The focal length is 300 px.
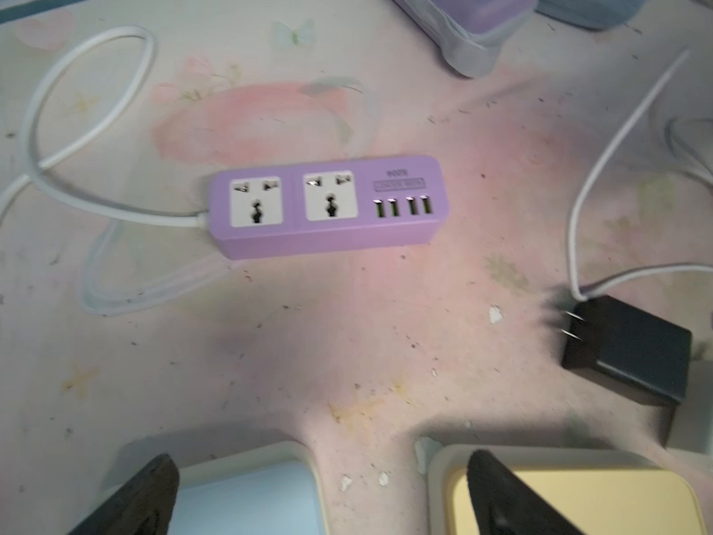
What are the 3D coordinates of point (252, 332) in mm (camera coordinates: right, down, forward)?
(-71, 42, 192)

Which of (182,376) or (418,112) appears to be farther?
(418,112)

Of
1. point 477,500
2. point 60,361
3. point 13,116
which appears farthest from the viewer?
point 13,116

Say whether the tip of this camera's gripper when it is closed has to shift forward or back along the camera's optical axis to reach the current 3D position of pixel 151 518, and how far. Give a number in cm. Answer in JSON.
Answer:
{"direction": "back", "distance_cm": 2.2}

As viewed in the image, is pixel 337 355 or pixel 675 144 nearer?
pixel 337 355

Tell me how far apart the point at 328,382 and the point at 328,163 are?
0.448ft

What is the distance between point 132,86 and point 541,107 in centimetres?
34.5

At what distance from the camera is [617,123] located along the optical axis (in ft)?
0.938

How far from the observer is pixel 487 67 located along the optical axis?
0.273 meters

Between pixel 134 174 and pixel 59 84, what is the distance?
113mm

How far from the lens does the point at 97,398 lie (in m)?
0.167

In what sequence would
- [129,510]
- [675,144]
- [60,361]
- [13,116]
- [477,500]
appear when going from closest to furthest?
[129,510] → [477,500] → [60,361] → [13,116] → [675,144]

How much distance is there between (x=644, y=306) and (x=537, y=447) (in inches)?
5.04

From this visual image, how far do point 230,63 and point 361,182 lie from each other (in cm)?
17.1

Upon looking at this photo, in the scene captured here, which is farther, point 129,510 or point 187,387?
point 187,387

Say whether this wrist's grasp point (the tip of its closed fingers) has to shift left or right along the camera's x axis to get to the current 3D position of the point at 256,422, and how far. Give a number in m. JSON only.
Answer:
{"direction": "left", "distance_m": 0.051}

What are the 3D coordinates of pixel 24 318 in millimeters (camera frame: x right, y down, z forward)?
(-225, 32, 175)

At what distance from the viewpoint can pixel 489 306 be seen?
220 mm

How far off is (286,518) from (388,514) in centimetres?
6.4

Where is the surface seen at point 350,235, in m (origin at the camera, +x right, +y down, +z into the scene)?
(-0.005, -0.019, 0.200)

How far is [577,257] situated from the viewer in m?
0.241

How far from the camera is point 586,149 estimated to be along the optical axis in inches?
10.77

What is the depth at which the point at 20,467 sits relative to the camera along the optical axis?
0.490 feet

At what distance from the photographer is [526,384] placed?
20.7 cm

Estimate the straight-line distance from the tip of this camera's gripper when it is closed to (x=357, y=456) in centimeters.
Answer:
10.2

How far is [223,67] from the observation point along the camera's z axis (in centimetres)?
25.9

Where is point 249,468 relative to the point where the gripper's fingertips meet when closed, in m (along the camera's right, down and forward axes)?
(-0.046, 0.044, 0.057)
